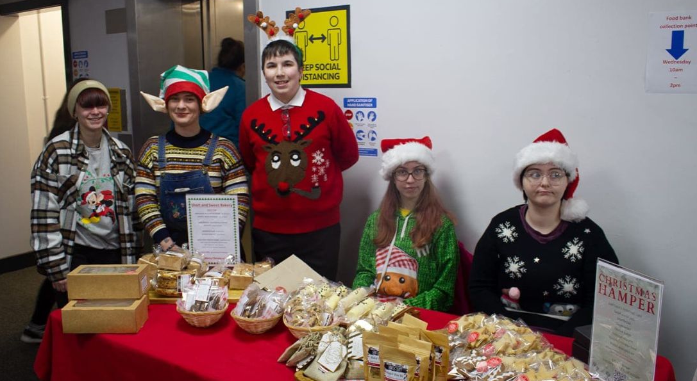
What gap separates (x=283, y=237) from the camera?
294 centimetres

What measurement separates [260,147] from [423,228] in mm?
917

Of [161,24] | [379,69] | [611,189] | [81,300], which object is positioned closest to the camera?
[81,300]

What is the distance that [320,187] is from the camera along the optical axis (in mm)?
2837

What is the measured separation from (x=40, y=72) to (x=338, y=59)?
139 inches

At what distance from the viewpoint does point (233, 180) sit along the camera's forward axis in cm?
280

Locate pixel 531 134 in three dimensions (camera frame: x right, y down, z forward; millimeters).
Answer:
(908, -280, 2778)

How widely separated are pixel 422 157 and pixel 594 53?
3.01 ft

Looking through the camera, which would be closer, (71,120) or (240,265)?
(240,265)

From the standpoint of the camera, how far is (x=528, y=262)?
2311mm

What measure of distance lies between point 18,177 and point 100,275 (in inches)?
154

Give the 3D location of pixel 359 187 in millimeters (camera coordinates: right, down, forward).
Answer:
(66, -16, 3409)

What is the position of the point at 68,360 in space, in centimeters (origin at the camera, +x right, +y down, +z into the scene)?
(-102, 62, 203)

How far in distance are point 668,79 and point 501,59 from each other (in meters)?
0.75

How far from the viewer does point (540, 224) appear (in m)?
2.34

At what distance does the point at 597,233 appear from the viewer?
227cm

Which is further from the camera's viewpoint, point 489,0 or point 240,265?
point 489,0

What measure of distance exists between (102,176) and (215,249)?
79 centimetres

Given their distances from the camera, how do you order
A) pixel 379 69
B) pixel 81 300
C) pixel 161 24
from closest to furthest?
1. pixel 81 300
2. pixel 379 69
3. pixel 161 24

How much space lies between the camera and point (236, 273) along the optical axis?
230cm

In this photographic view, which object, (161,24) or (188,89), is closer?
(188,89)

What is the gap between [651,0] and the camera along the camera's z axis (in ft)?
7.95

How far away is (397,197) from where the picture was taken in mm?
2687
